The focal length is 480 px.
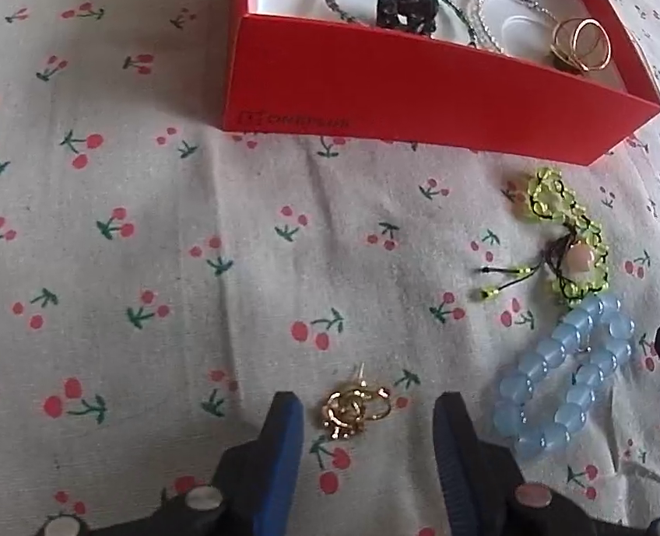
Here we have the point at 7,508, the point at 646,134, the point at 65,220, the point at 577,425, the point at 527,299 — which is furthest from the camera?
the point at 646,134

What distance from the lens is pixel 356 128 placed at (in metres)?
0.174

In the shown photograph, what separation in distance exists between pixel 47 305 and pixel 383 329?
10.6cm

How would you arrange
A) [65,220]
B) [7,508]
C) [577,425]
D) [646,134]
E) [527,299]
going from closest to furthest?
[7,508] < [65,220] < [577,425] < [527,299] < [646,134]

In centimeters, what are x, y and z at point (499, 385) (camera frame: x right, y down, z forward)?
(5.9, 4.1, 15.7)

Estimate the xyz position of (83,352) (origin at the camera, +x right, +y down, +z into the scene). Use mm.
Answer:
(-71, 23, 123)

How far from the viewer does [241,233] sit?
150 millimetres

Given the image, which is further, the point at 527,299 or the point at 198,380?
the point at 527,299

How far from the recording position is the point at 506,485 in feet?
0.256

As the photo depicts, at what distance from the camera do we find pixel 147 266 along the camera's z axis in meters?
0.136

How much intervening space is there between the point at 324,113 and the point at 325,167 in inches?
0.79

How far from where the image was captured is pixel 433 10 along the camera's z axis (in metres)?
0.147

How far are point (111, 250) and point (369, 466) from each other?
3.99 inches

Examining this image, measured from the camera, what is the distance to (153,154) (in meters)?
0.149

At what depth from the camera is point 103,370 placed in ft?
0.403

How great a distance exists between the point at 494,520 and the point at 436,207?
0.125 metres

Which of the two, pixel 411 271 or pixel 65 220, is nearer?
pixel 65 220

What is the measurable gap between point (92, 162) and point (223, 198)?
4.7 cm

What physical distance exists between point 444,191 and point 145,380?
4.95 inches

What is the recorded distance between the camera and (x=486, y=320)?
0.540ft

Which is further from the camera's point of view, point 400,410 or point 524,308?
point 524,308

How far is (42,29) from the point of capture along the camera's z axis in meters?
0.152

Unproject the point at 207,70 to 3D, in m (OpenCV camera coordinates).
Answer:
(-0.048, -0.076, 0.168)
